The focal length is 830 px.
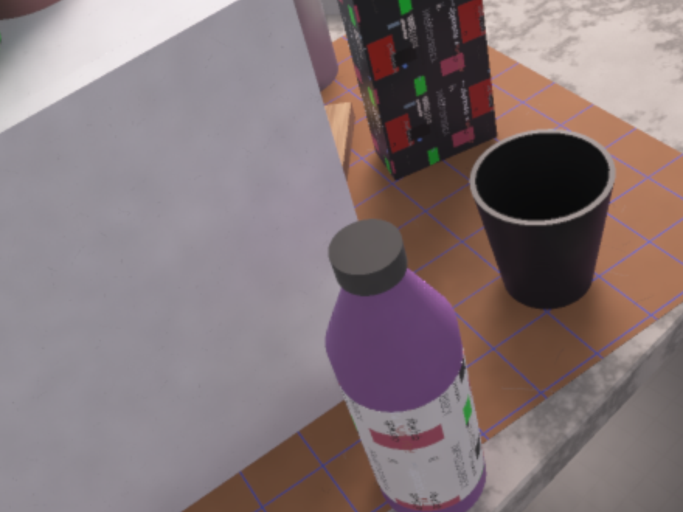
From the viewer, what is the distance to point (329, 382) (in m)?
0.49

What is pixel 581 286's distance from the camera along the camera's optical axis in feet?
1.67

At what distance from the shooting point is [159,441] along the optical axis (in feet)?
1.43

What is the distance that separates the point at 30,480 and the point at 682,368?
1240 mm

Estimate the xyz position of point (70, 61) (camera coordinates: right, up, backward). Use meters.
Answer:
(-0.107, 0.077, -0.323)

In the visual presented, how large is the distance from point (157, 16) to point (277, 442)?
26.7 centimetres

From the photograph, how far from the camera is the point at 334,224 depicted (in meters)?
0.42

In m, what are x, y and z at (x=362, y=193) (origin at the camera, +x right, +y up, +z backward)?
(0.016, 0.048, -0.631)

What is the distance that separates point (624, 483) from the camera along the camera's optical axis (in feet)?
4.24

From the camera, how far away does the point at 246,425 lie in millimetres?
469

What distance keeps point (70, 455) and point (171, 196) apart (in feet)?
0.49

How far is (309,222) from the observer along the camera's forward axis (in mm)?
410

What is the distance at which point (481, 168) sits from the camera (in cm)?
49.5

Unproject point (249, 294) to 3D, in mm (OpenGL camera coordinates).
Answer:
(-46, -19, -413)

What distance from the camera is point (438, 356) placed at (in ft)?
1.15
